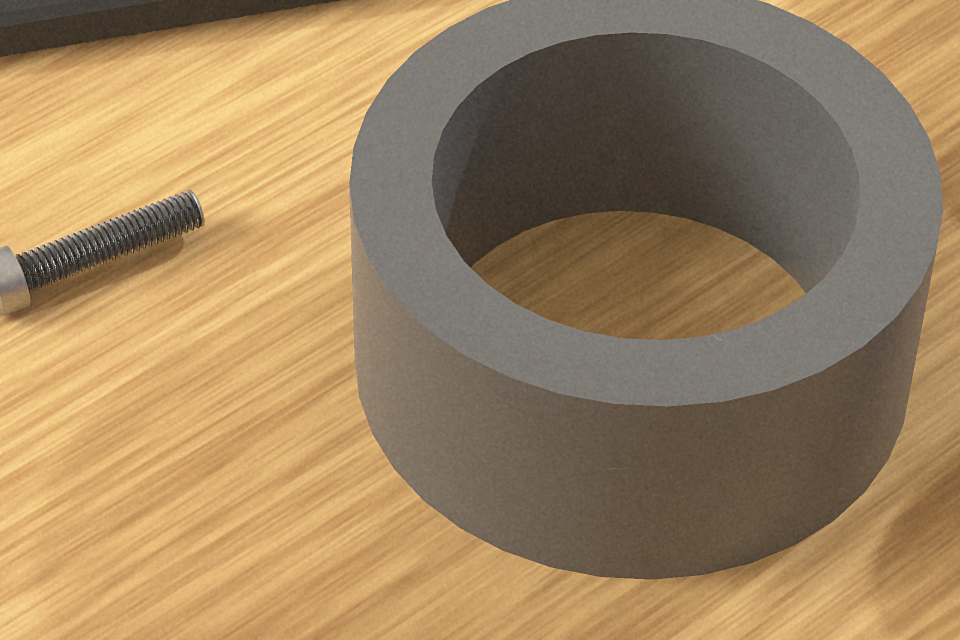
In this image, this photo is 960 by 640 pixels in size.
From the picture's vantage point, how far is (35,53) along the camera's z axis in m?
0.61

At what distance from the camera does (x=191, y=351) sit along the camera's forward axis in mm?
556

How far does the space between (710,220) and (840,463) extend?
0.254 ft

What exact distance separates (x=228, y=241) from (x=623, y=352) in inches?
4.40

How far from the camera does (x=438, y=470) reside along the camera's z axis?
522mm

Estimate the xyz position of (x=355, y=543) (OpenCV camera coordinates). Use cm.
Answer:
(-2.2, 4.0, 52.6)

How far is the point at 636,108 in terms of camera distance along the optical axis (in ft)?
1.84

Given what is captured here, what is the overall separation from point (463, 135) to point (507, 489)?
70mm

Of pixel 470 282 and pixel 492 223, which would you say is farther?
pixel 492 223

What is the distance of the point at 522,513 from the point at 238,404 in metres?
0.06

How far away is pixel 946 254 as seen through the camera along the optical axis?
575 millimetres

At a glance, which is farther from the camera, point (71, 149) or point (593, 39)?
point (71, 149)

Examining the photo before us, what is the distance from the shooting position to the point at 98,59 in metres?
0.61

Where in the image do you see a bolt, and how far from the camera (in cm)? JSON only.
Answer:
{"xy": [94, 247], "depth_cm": 56.2}

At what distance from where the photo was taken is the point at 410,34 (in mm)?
615

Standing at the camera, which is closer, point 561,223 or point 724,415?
point 724,415

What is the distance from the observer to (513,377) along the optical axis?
1.605ft

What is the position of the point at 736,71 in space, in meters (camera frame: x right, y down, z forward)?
(0.048, -0.046, 0.546)
